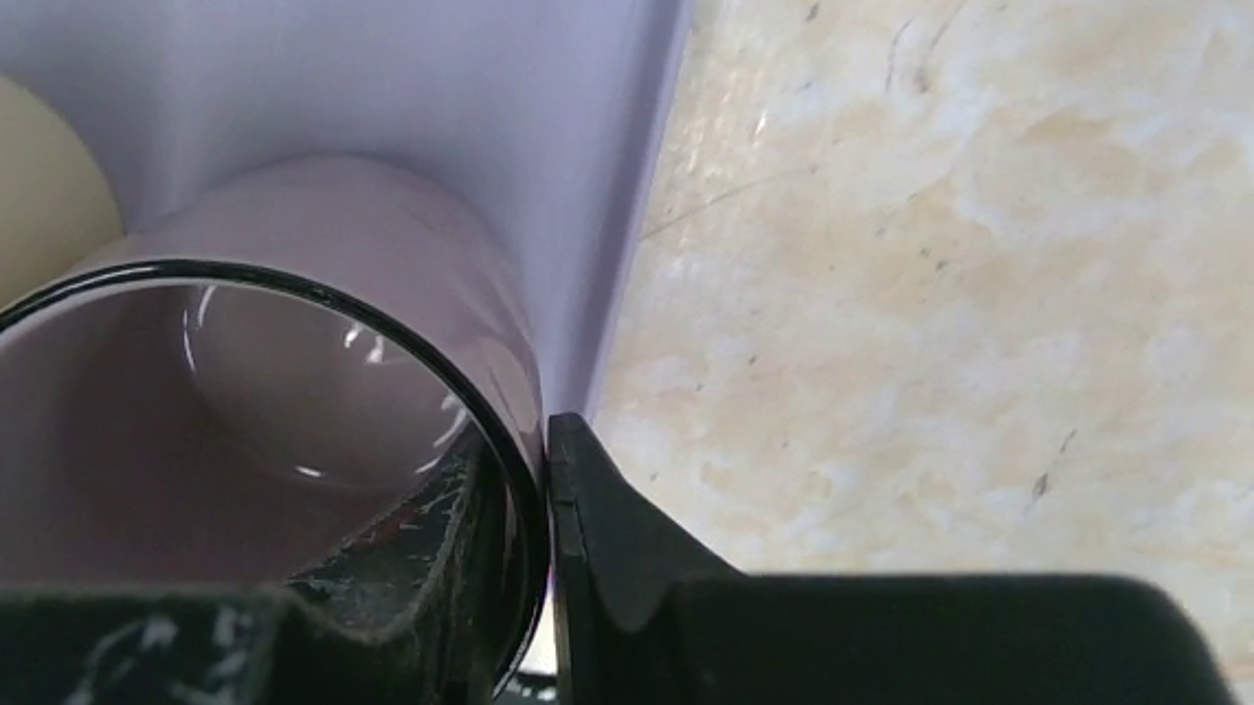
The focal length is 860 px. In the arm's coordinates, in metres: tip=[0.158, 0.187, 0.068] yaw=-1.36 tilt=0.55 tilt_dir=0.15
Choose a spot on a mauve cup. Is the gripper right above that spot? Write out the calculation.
Mauve cup: at (236, 387)
Spot straight below the gripper: (529, 433)
Offset right in the image ≈ -0.066 m
Offset up in the image ≈ -0.012 m (measured parallel to the ground, though from here the point appears above the landing spot)
Image right, in the arm's axes = (cos(yaw), sin(yaw)) = (cos(-1.36), sin(-1.36)) = (0.209, -0.978)
Image up, in the arm's axes = (-sin(yaw), cos(yaw)) = (0.978, 0.209)
Move = offset right · image right + offset up · image up = -0.066 · (0.209, -0.978) + (-0.012) · (0.978, 0.209) = (-0.026, 0.062) m
New position = tip + move = (0.158, 0.187) + (-0.026, 0.062) = (0.132, 0.249) m
Distance to move = √((-0.026)² + 0.062²) = 0.067 m
Lined up (within 0.02 m)? 0.067 ≥ 0.02, so no
